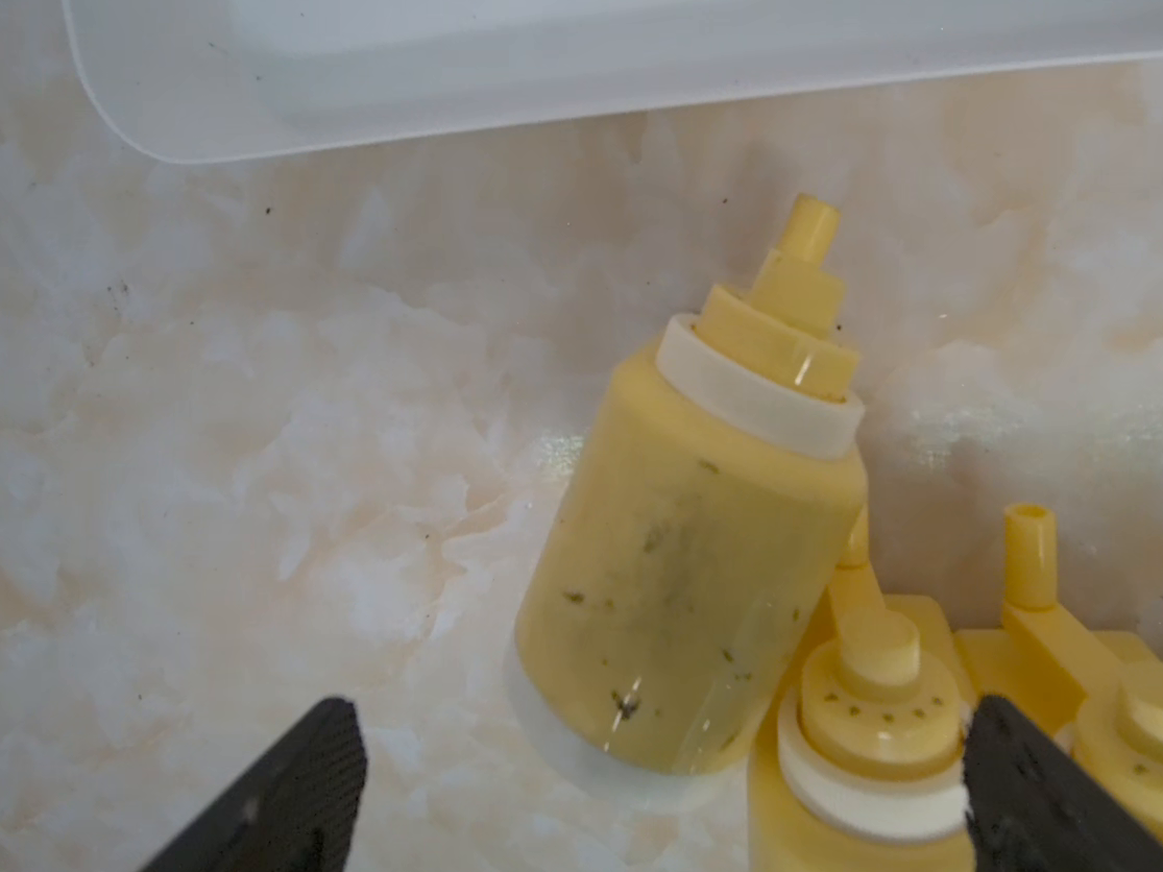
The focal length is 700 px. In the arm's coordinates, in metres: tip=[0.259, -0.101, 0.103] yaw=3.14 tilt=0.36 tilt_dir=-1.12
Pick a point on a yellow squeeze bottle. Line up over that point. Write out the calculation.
Yellow squeeze bottle: pixel (682, 577)
Spot straight below the gripper: (676, 702)
Gap right in the image ≈ 0.001 m
Gap up in the image ≈ 0.018 m
Image right, in the arm's axes = (cos(yaw), sin(yaw)) = (cos(3.14), sin(3.14)) = (-1.000, 0.002)
Image up, in the arm's axes = (-sin(yaw), cos(yaw)) = (-0.002, -1.000)
Move = gap right × image right + gap up × image up = 0.001 × (-1.000, 0.002) + 0.018 × (-0.002, -1.000) = (-0.001, -0.018) m
New position = tip + move = (0.259, -0.101) + (-0.001, -0.018) = (0.258, -0.119) m
Distance to move = √((-0.001)² + (-0.018)²) = 0.018 m
Lined up before the move (within 0.02 m)? 0.018 < 0.02, so yes
